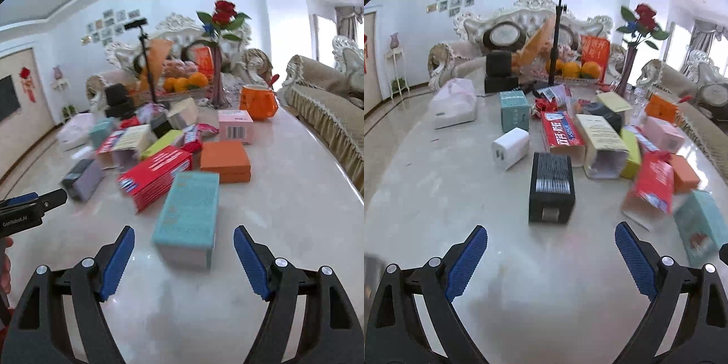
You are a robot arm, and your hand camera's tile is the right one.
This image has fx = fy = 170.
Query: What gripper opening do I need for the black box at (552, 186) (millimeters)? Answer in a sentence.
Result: The physical width of the black box at (552, 186) comes out to 38 millimeters.
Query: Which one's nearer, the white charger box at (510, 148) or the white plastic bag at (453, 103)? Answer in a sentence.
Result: Of the white charger box at (510, 148) and the white plastic bag at (453, 103), nearest the camera position is the white charger box.
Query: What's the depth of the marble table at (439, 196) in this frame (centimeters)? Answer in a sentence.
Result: The marble table at (439, 196) appears at a camera distance of 17.3 centimeters.
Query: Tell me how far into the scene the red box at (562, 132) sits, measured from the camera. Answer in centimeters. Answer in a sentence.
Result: Relative to the camera, the red box at (562, 132) sits at a depth of 22.4 centimeters.
